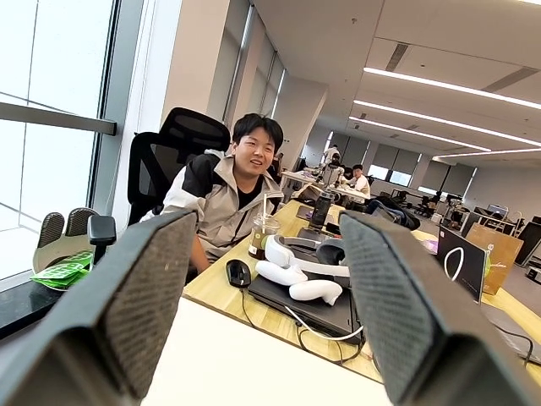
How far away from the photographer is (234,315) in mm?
537

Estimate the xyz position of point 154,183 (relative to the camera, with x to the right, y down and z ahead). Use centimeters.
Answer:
(-50.4, -11.5, 112.8)

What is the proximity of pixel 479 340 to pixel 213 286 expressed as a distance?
24.45 inches

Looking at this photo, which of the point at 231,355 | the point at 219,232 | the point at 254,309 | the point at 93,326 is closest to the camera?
the point at 93,326

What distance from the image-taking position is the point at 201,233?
39.76 inches

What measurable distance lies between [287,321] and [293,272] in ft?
0.395

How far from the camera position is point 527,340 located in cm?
71.5

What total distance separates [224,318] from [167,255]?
0.481 metres

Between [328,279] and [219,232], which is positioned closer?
[328,279]

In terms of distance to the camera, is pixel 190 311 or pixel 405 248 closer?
pixel 405 248

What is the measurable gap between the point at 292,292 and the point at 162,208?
0.762m

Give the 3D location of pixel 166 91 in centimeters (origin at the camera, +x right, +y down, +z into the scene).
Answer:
(-53.6, -61.3, 134.3)

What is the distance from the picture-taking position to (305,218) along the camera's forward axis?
1508 millimetres

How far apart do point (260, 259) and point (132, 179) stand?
27.25 inches

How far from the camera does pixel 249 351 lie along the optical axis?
44.4 cm

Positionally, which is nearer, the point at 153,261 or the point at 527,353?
the point at 153,261

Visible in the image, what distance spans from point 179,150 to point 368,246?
1.200 meters

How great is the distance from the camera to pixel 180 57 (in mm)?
1351

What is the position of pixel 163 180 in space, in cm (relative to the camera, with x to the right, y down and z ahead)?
(-47.0, -12.8, 114.5)

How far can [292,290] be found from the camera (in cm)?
60.1

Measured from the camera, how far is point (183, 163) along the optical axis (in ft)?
3.868

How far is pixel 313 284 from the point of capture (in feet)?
2.002

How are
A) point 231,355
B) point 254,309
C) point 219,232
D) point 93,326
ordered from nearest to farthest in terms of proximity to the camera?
point 93,326 → point 231,355 → point 254,309 → point 219,232
